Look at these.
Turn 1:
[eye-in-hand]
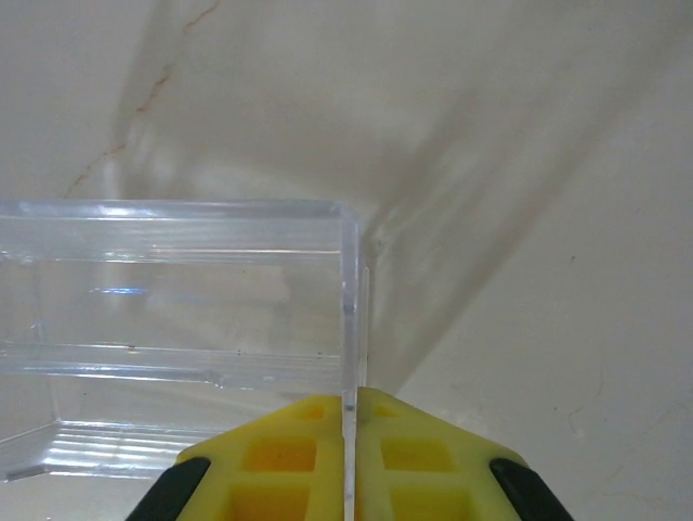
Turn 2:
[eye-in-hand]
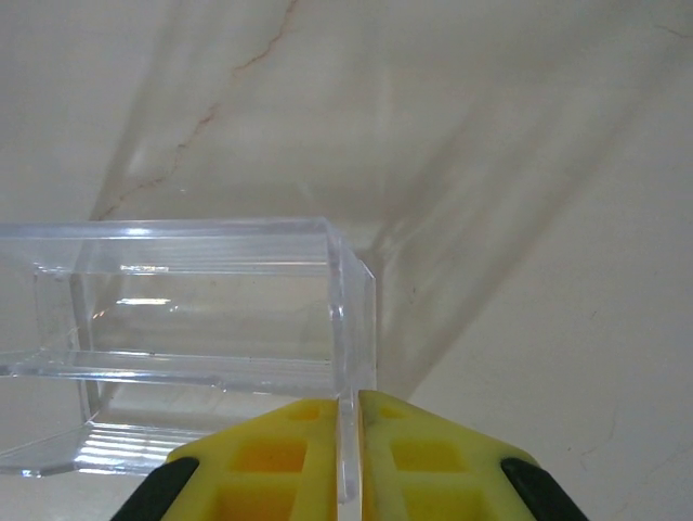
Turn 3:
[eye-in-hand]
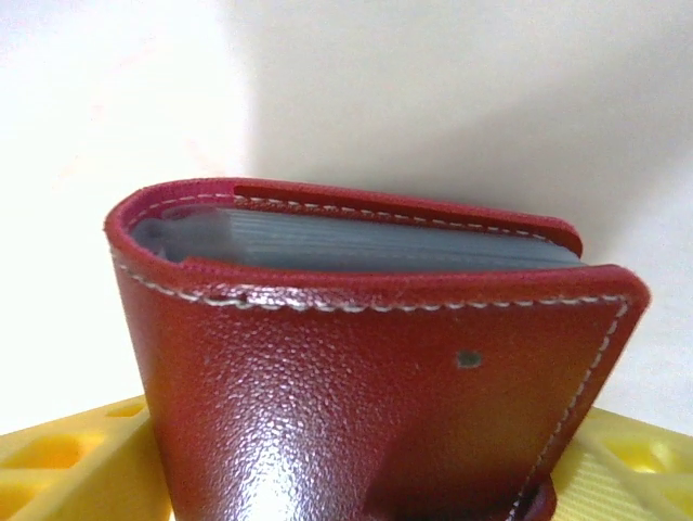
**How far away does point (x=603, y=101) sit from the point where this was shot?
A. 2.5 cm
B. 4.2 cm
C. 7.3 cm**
C.

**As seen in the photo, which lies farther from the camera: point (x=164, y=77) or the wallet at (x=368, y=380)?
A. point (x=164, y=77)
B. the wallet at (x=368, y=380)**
A.

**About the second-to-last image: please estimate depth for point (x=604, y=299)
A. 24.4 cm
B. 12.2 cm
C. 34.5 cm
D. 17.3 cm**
B.

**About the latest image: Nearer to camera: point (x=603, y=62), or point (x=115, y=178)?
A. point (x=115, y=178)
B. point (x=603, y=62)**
B.

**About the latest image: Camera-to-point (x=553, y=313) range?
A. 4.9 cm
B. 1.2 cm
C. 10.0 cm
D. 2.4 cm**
A.

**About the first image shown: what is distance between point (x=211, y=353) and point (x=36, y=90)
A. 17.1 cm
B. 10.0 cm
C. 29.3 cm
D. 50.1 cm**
B.

